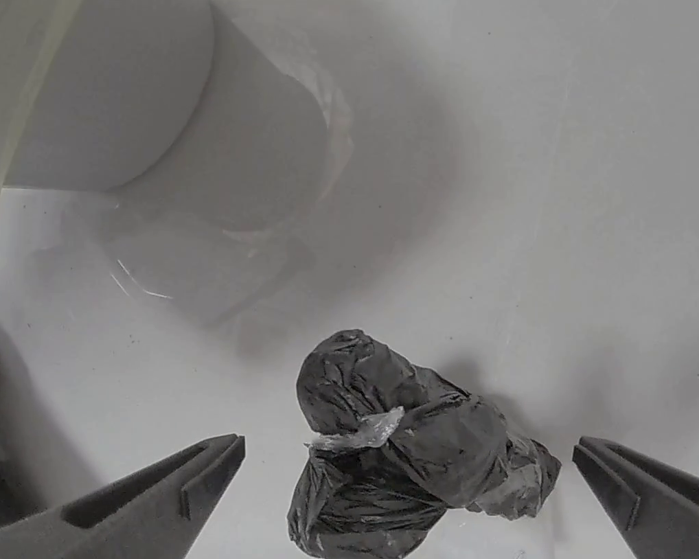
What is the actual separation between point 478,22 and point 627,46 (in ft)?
0.361

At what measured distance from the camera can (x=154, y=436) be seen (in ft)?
0.859

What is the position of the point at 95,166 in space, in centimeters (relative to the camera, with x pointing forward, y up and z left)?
(16.8, 5.8, 13.8)

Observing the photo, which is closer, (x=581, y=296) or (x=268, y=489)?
(x=581, y=296)

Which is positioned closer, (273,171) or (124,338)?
(273,171)

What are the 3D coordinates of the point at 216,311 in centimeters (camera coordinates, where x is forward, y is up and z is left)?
(23.9, -2.2, 9.1)

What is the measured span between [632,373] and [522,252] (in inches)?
4.76

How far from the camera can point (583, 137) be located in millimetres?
186

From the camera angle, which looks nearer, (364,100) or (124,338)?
(364,100)

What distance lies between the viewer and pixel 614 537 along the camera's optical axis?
206mm

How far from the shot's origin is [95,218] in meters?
0.252

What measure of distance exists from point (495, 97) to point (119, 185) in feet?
0.896

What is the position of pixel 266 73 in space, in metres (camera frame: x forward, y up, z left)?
(0.218, 0.136, 0.059)

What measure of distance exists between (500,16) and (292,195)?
18.3 centimetres

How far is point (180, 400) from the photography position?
0.829 ft

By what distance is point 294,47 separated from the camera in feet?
0.699

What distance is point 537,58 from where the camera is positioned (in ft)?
0.609

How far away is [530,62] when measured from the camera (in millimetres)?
187

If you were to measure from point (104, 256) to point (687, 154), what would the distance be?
438 millimetres

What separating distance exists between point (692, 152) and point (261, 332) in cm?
32.7

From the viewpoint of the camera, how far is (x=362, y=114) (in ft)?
0.689
